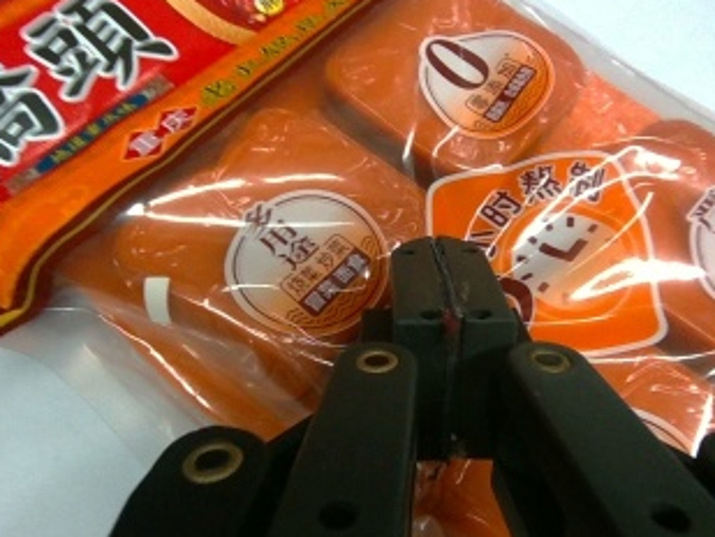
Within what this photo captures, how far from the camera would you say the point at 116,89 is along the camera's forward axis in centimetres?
14.5

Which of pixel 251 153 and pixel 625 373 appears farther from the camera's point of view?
pixel 251 153

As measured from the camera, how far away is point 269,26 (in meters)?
0.154

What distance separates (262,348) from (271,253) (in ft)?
0.067

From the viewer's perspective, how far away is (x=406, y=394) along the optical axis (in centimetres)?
6.5

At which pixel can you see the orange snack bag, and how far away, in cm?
(544, 207), 11.2 cm

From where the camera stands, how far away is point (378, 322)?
86mm

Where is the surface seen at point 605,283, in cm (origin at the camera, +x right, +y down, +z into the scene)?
(5.2, 0.3, 10.2)

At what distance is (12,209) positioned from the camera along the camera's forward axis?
12.8 centimetres

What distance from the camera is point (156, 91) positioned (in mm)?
143

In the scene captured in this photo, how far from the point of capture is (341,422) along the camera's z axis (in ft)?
0.198

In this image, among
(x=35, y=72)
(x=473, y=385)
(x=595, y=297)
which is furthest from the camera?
(x=35, y=72)

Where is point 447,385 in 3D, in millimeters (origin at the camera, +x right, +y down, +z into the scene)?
(14, 18, 78)

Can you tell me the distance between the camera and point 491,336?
0.246 feet

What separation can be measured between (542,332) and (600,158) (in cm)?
5.0

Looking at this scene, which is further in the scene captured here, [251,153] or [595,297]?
[251,153]

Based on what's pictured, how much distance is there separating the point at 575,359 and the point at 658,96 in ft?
0.414

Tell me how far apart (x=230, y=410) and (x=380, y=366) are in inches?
2.03
